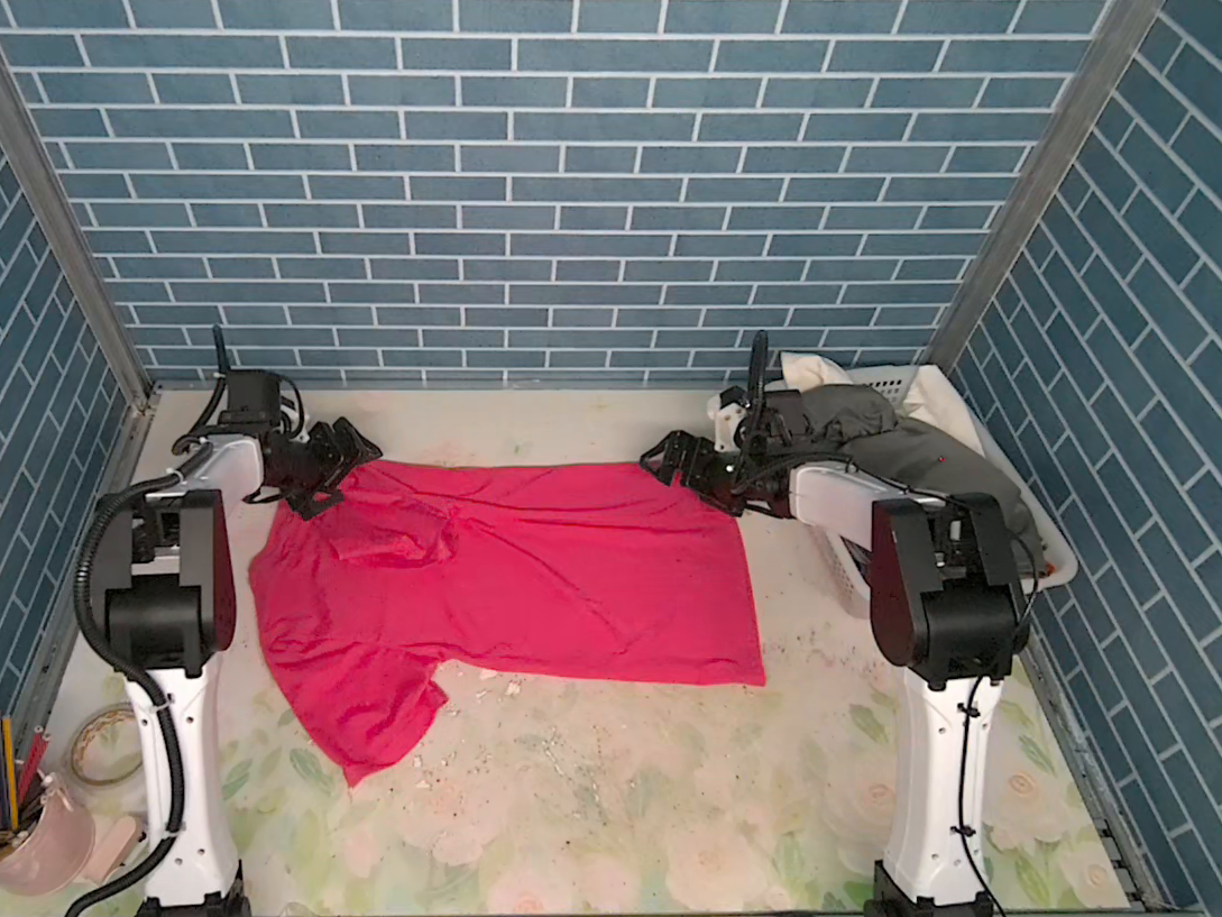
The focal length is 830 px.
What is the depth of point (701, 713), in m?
0.919
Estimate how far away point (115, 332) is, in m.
1.163
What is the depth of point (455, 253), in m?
1.090
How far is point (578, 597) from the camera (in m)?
1.011
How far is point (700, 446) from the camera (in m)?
0.991
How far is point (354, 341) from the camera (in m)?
1.214
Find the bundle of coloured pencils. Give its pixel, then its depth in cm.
(3, 792), 76.1 cm
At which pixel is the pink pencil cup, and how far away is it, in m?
(52, 856), 0.792 m
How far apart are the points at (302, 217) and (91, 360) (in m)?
0.377
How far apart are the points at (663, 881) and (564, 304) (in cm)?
71.9
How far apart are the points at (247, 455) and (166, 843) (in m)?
0.345
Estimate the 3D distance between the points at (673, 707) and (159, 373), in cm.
88.5
